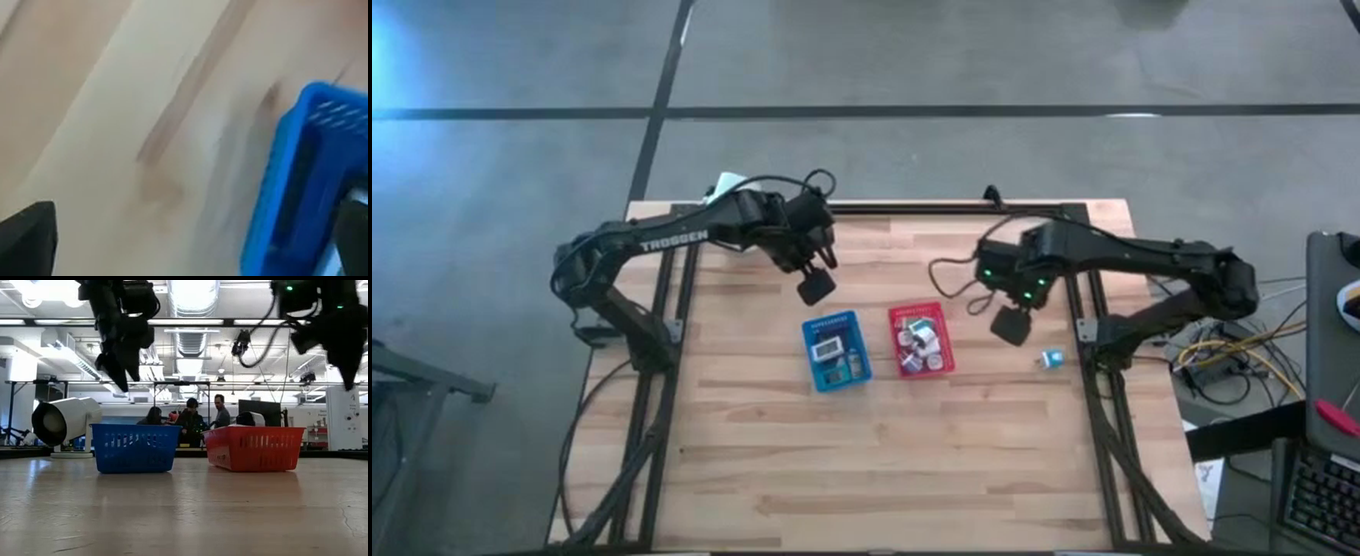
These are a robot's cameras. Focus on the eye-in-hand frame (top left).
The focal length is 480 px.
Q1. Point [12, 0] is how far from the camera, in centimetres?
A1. It's roughly 24.4 cm from the lens.

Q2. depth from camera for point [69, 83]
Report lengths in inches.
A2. I'd say 9.9 in.

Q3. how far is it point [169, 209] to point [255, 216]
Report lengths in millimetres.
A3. Around 47 mm.

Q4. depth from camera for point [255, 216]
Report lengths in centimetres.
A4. Somewhere near 25.4 cm.

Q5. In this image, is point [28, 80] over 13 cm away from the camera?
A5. Yes.

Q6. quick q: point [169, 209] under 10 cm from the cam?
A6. No.

